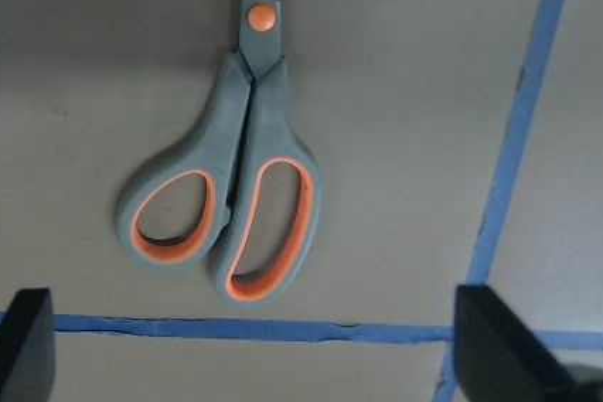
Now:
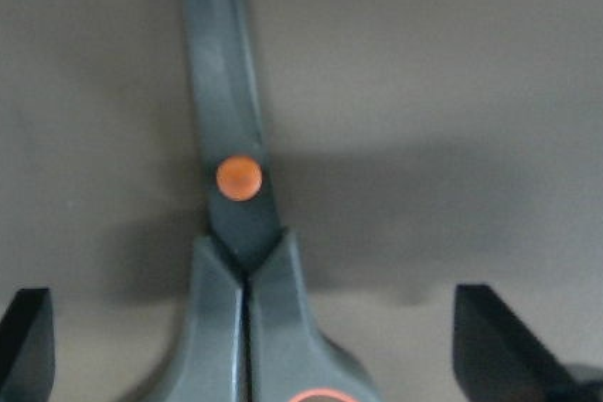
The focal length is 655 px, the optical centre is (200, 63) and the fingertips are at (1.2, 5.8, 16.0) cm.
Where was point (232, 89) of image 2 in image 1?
out of view
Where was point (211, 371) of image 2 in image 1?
[222, 136]
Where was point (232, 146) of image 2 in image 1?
out of view
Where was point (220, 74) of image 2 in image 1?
out of view
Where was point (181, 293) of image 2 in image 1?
[211, 86]
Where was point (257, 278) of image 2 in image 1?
[260, 84]
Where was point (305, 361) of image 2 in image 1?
[279, 139]
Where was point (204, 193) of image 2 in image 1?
[238, 23]
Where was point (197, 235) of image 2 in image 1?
[228, 49]
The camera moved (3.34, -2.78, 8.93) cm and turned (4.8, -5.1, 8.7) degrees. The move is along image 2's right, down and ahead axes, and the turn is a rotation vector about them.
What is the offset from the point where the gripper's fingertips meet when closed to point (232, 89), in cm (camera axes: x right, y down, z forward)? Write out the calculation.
Match in image 1: out of view, so can't triangulate
Estimated depth ≈ 14.6 cm
Right of the camera = (x − centre x) × depth ÷ focal length = (232 − 200) × 14.6 ÷ 655 = 0.7 cm
Down from the camera = (y − centre y) × depth ÷ focal length = (89 − 63) × 14.6 ÷ 655 = 0.6 cm
Offset = (right, down, depth) − fingertips = (0.7, 0.6, 14.6) − (1.2, 5.8, 16.0) = (-0.5, -5.2, -1.4) cm
Between the fingers? no
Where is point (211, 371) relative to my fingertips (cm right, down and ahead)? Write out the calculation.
Match in image 1: (222, 136)
Lens distortion: small
Corrected for the turn = (222, 136) rotated by (-4.8, 5.1, -8.7) degrees = (296, 184)
Parallax in y = 184 − 371 = -187 px
Pixels from centre = 184 − 63 = 121 px
Depth = (focal length × move down − pixels from centre × move ahead) ÷ parallax = (655 × (-2.78) − 121 × 8.93) ÷ (-187) = (-1820.9 − 1080.53) ÷ (-187) = -2901.43 ÷ (-187) = 15.5 cm
Right of the camera = (x − centre x) × depth ÷ focal length = (211 − 200) × 15.5 ÷ 655 = 0.3 cm
Down from the camera = (y − centre y) × depth ÷ focal length = (371 − 63) × 15.5 ÷ 655 = 7.3 cm
Offset = (right, down, depth) − fingertips = (0.3, 7.3, 15.5) − (1.2, 5.8, 16.0) = (-0.9, 1.5, -0.5) cm
Between the fingers? maybe
